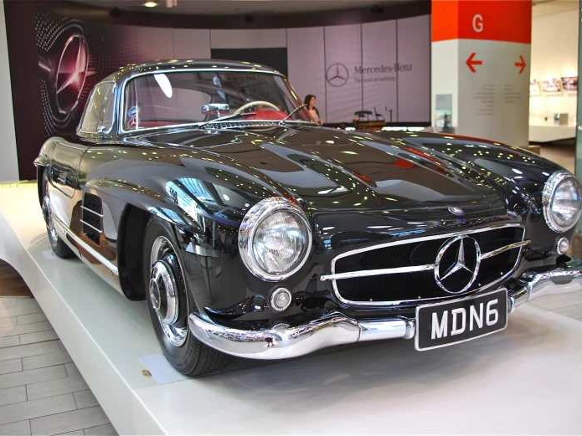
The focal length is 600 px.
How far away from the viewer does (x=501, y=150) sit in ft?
8.34

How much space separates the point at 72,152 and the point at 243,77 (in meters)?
0.93

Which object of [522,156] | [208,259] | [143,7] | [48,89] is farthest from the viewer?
[143,7]

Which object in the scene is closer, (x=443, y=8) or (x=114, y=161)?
(x=114, y=161)

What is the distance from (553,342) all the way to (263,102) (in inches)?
68.5

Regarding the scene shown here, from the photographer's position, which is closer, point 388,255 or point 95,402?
point 388,255

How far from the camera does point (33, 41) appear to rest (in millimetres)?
9837

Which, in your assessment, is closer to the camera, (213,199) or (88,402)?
(213,199)

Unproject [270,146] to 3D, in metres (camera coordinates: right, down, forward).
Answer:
(-0.08, -0.28, 2.35)

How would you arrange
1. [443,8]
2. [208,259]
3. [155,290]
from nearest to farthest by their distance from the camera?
[208,259]
[155,290]
[443,8]

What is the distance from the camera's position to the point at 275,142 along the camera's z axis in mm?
2417

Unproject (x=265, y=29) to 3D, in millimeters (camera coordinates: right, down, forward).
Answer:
(-612, -4452, 14283)

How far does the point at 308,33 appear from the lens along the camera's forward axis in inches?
562

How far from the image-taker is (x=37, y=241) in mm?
4082

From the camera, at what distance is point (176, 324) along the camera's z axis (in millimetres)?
2019

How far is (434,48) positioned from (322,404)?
6.30 m

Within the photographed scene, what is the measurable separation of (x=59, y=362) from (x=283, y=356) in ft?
5.59

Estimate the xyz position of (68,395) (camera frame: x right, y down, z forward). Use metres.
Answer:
(-0.94, 0.75, 2.57)

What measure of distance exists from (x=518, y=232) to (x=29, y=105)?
937 centimetres

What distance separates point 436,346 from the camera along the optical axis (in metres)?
1.82

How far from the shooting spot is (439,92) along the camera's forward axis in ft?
24.0

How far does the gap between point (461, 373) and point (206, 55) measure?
1301cm

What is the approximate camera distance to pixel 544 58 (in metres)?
15.2
